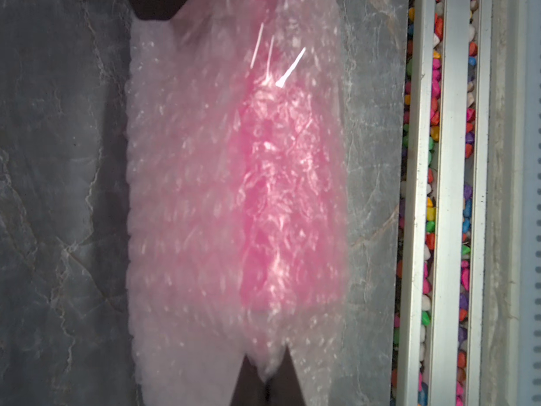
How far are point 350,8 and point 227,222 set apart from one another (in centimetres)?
18.6

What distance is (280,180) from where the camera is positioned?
0.083 metres

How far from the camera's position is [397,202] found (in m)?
0.205

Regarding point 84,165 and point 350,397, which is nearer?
point 84,165

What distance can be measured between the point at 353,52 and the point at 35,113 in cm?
20.0

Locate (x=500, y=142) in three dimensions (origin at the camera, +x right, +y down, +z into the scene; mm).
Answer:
(170, -42, 223)

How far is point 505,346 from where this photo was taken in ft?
0.724

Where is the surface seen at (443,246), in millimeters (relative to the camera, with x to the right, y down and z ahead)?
(123, 29, 216)

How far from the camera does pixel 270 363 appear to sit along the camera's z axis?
0.250ft

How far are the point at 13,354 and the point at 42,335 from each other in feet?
0.054

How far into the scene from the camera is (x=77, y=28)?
0.545 feet

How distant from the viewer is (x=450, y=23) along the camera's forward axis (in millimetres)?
220

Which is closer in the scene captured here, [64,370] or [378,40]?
[64,370]

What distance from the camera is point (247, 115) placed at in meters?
0.084

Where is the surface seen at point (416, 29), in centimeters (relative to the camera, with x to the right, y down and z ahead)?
(10.6, -11.9, 21.5)

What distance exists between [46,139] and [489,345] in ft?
1.037

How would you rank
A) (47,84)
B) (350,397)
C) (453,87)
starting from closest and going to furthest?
(47,84) → (350,397) → (453,87)

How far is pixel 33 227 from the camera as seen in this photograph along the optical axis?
0.161 m

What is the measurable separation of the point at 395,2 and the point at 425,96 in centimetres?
6.6

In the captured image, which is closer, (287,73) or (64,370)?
(287,73)

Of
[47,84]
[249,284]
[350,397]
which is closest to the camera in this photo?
[249,284]

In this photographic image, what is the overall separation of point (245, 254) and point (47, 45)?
17.7 cm

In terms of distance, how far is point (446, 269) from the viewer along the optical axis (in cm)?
21.6
